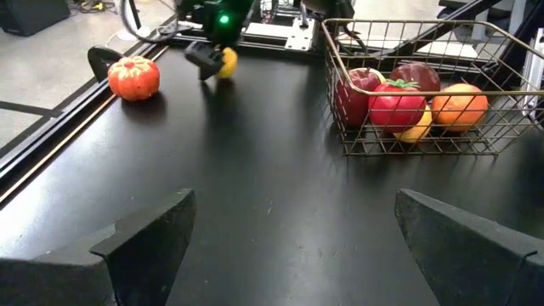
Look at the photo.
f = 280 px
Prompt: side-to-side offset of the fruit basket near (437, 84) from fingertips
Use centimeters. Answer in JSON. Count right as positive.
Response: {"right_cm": 24.4}

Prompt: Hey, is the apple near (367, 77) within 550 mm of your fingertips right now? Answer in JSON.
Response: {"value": true}

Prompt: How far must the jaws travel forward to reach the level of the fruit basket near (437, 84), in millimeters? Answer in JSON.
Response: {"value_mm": 344}

